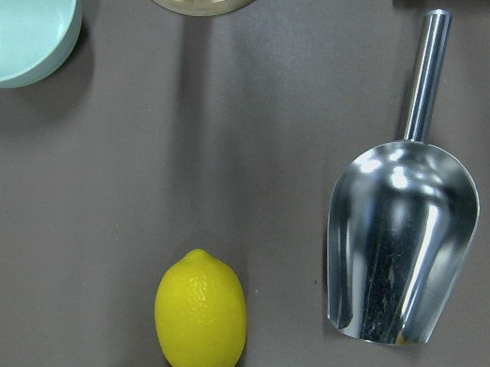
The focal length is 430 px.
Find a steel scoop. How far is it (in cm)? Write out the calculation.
Location: (400, 243)
Edges: (355, 158), (479, 202)
Span in the image = √((479 - 355)² + (202 - 158)²) = 132 px
Actual span ≈ 8.6 cm
Depth = focal length × actual span / span in the image = 430 × 8.6 / 132 = 28.0 cm
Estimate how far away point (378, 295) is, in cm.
31.1
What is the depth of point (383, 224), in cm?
31.1
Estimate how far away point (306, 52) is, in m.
0.365
